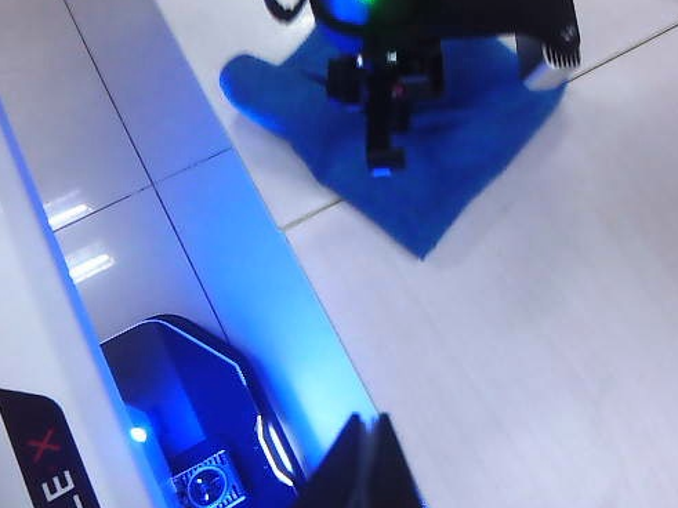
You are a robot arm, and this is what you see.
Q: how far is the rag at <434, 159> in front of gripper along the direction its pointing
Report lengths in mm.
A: 273
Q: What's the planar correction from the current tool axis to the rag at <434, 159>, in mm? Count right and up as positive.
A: (+8, -110)
